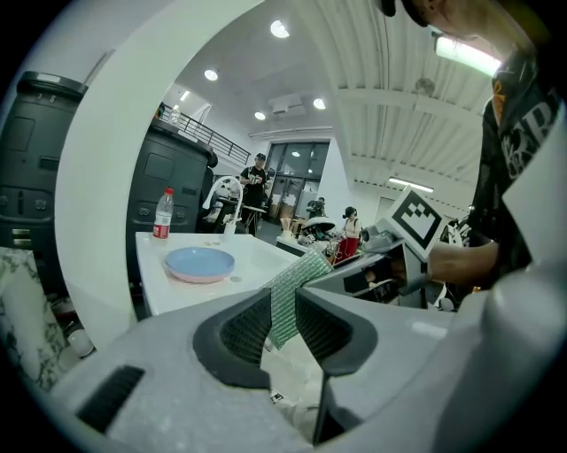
Operator: Less than 0.7 meters from the camera: is that where the bottle seen at [163, 215] is? (Y/N)
Robot: Y
Operator: Depth to the spot at [340, 193], please. Tell me briefly.
Robot: 4.71 meters or so.
Operator: Report the depth value at the spot at [174, 228]. Tell me briefly.
Robot: The spot at [174, 228] sits about 0.70 meters away.
